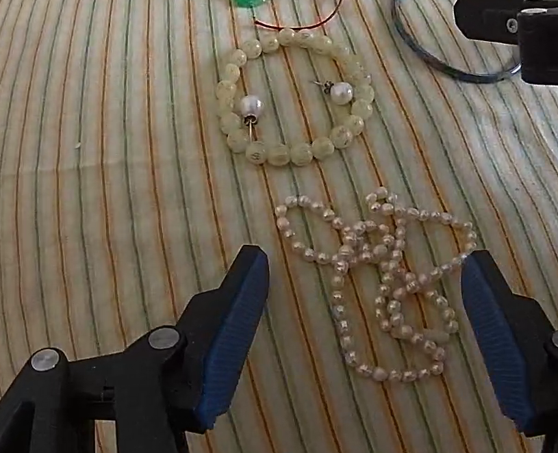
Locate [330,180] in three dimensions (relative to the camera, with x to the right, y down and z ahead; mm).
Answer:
(17, -16, 141)

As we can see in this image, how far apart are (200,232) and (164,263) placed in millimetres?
15

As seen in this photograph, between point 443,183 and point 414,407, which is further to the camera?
point 443,183

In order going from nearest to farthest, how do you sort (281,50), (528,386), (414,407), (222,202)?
(528,386), (414,407), (222,202), (281,50)

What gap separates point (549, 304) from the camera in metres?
0.12

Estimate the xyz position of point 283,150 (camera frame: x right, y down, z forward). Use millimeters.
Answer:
(1, -26, 141)

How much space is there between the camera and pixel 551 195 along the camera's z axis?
0.14 meters

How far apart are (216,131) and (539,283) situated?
12.7 centimetres

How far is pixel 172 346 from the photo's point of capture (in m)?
0.08

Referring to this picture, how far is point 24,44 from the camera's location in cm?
16.2

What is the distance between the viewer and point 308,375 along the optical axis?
12.2 cm

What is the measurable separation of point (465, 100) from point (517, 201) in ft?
0.15

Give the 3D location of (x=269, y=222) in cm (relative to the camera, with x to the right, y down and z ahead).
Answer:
(-0.3, -0.1, 13.7)

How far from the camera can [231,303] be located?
0.10 meters

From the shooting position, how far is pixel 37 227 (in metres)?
0.14

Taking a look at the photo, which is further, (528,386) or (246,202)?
(246,202)

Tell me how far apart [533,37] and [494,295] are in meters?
0.06

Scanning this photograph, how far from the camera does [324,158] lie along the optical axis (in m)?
0.14

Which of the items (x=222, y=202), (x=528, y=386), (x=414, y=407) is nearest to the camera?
(x=528, y=386)

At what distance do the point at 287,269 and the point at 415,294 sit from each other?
4.1 cm

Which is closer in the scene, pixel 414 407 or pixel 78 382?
pixel 78 382

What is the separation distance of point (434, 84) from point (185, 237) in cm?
11.1

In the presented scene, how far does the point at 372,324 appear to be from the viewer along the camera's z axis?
0.415 feet
